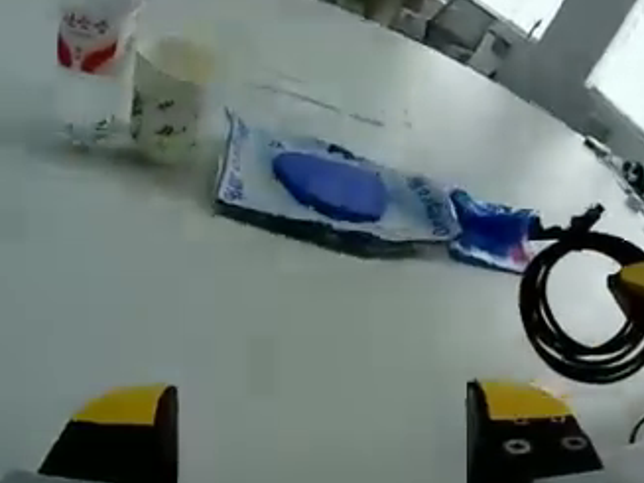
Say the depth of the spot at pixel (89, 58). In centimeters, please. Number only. 21.5
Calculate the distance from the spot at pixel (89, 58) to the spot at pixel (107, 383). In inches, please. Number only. 7.6
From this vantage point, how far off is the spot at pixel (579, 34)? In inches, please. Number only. 87.8
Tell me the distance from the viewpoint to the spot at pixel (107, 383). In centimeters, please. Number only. 17.6
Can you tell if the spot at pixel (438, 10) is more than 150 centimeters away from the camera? yes
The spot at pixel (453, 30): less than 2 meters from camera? no
